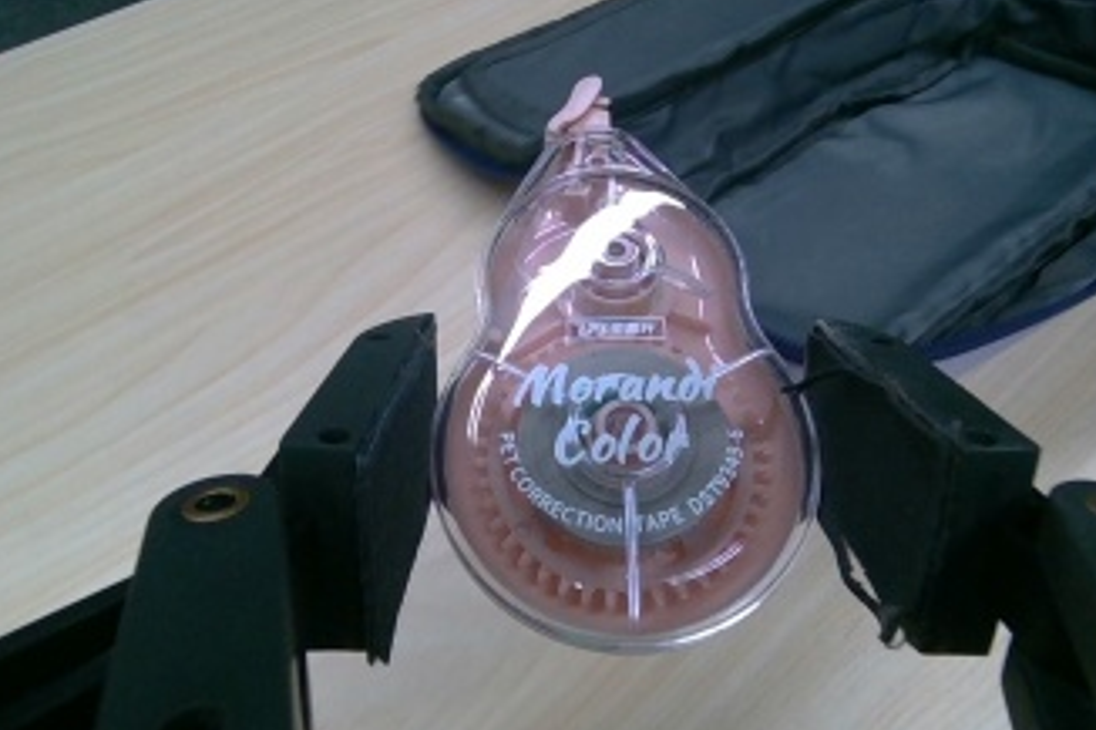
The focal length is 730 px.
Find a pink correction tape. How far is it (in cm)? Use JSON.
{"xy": [627, 479], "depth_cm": 7.8}
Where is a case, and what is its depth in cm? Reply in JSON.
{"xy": [939, 119], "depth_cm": 28.6}
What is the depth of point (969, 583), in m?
0.073
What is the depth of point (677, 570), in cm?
7.8
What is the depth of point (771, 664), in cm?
17.9
